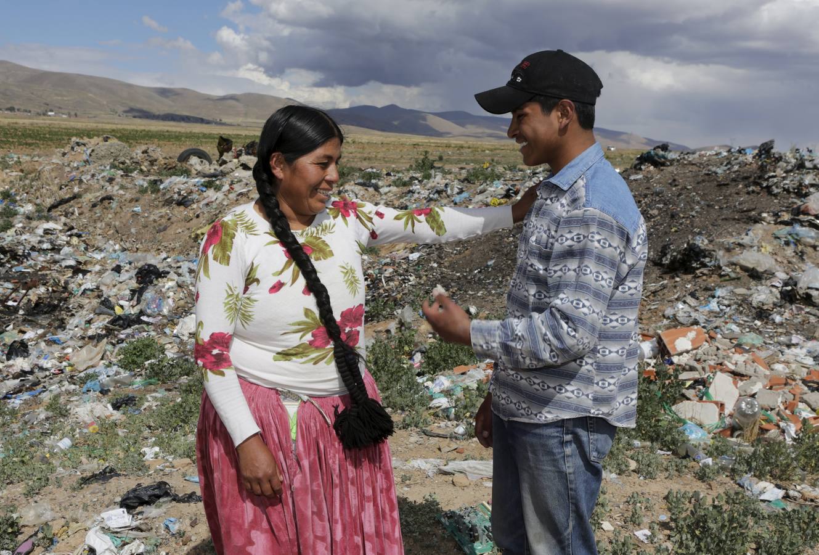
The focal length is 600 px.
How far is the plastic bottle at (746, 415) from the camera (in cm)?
443.0
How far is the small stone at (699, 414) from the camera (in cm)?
460.9
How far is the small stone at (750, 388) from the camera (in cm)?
488.3
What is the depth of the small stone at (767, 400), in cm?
470.3
